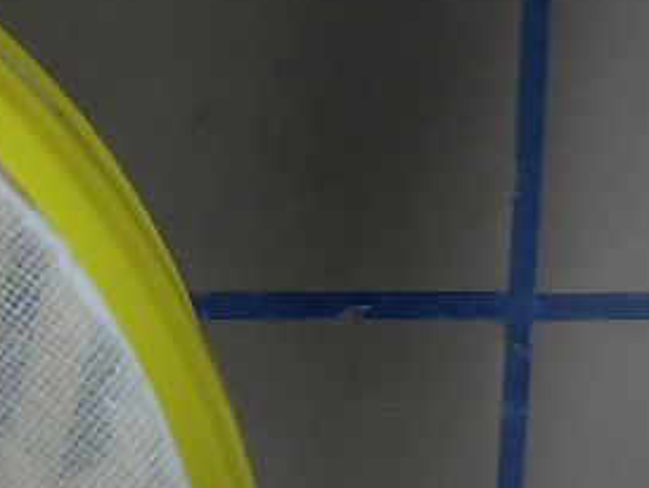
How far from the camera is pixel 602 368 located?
41.2 cm

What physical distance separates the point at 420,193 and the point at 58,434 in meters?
0.246

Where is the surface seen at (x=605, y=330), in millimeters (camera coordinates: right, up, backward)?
(98, -30, -409)

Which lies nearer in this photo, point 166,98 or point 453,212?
point 166,98

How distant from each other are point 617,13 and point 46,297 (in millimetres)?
288

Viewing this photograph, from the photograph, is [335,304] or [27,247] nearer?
[27,247]

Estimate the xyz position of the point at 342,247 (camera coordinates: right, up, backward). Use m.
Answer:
(0.006, -0.001, -0.385)

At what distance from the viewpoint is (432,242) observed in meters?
0.391

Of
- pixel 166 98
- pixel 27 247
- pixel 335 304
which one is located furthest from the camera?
pixel 335 304

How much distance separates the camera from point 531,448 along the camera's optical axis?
16.24 inches

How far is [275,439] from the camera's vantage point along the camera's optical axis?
393mm

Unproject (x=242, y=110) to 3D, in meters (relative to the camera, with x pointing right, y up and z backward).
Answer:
(-0.027, 0.045, -0.370)

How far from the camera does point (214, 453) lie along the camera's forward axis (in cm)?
13.2

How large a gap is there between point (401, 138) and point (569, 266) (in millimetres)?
76

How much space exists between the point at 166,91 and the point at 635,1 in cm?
16.1

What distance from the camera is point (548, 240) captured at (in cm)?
39.9

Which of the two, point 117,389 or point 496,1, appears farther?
point 496,1

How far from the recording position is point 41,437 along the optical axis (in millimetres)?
156

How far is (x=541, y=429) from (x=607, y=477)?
32 millimetres

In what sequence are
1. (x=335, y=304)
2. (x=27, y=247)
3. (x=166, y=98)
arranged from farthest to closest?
(x=335, y=304) > (x=166, y=98) > (x=27, y=247)

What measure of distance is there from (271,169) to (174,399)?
0.249 m

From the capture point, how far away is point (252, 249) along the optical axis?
14.93 inches

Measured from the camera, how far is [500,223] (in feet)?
1.295
